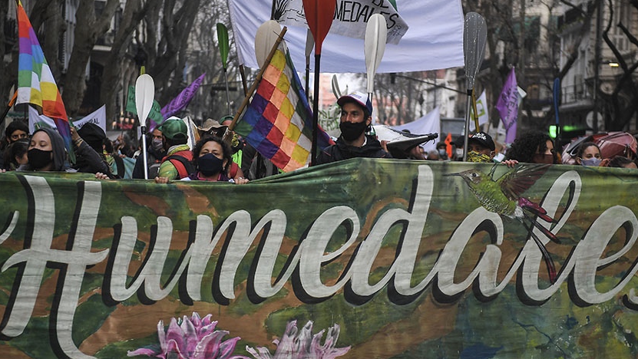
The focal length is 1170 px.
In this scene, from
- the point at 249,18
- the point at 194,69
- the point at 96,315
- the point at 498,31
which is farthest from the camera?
the point at 194,69

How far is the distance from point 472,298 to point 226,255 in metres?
1.28

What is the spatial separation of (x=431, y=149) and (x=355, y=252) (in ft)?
80.9

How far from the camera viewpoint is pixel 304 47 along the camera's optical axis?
9295mm

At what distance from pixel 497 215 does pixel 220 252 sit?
1.43 m

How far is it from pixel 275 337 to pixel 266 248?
44 centimetres

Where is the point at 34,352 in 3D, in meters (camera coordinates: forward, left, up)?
(5.61, 1.36, -0.83)

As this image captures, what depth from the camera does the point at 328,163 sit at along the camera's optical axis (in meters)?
5.90

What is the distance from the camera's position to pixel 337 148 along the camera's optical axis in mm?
6522

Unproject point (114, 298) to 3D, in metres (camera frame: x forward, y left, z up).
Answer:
(5.69, 0.99, -0.58)

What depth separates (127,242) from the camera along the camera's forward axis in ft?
18.8

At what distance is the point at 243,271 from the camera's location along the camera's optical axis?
228 inches

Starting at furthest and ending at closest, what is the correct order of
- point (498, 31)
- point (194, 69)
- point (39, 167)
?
1. point (194, 69)
2. point (498, 31)
3. point (39, 167)

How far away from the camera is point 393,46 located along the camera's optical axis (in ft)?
30.9

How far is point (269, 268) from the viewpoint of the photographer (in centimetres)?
581

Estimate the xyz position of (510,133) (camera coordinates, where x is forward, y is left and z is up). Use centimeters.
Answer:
(2016, -331, 80)

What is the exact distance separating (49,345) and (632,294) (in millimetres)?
2959

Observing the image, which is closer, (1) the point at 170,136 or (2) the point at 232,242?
(2) the point at 232,242

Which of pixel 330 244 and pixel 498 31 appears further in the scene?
pixel 498 31

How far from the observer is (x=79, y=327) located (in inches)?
223

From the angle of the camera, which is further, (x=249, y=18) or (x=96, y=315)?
(x=249, y=18)

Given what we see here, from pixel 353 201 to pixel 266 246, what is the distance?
490 millimetres

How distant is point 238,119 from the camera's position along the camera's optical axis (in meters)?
7.14
